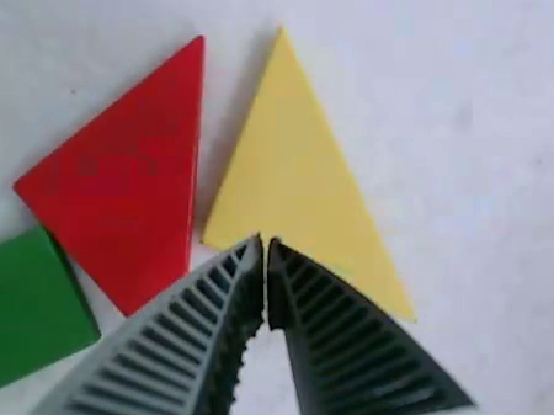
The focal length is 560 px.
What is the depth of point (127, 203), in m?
0.15
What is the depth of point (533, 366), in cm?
17.0
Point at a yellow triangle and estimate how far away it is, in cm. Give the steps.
Pixel: (296, 181)
Edge pixels: (203, 240), (351, 172)
Span in the image = √((351 − 203)² + (240 − 172)²) = 163 px
Real span ≈ 4.4 cm
Distance from the camera = focal length × real span ÷ span in the image = 560 × 4.4 ÷ 163 = 15.1 cm
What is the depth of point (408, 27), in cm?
16.6
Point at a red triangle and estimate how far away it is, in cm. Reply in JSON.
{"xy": [129, 181], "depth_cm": 14.8}
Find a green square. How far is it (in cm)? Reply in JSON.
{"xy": [1, 310], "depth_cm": 14.0}
